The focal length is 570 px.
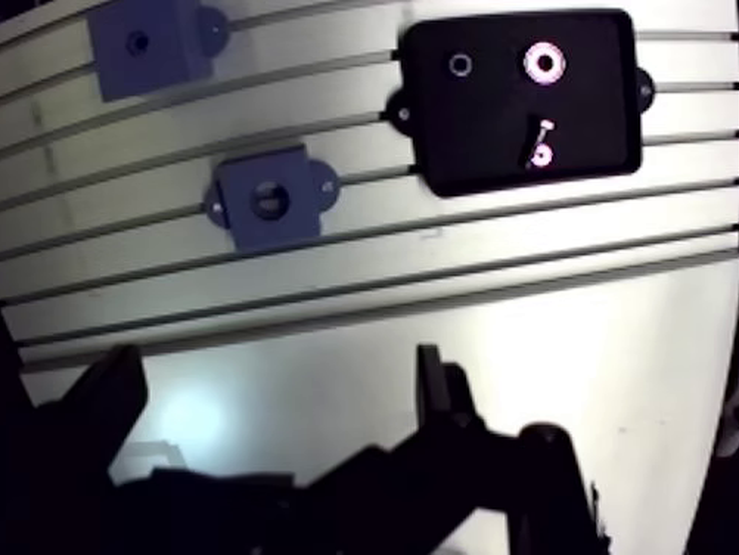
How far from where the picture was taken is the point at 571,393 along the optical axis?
560 millimetres

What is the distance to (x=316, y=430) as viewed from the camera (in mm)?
567

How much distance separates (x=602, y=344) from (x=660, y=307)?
7.3 cm

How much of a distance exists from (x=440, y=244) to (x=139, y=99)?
0.979 feet

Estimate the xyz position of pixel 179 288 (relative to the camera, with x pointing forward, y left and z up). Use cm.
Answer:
(51.5, 18.0, -1.0)

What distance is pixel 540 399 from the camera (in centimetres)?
56.2

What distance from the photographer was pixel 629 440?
0.59m

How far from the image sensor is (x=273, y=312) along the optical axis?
1.732ft

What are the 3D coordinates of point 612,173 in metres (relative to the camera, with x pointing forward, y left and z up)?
(0.467, -0.217, 0.094)

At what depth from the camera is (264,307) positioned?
52.6 cm

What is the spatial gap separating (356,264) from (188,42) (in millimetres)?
244

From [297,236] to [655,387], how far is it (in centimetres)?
41.8

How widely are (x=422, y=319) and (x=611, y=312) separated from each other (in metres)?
0.19

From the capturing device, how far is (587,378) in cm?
55.4

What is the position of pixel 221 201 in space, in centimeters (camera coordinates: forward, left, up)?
(47.2, 12.7, 6.5)

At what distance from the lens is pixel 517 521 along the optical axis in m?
0.12

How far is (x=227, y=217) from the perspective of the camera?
464 mm

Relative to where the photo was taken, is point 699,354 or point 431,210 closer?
point 431,210

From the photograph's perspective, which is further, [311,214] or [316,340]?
[316,340]

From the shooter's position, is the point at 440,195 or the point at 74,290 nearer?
the point at 440,195

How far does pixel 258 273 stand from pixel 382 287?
0.375 feet
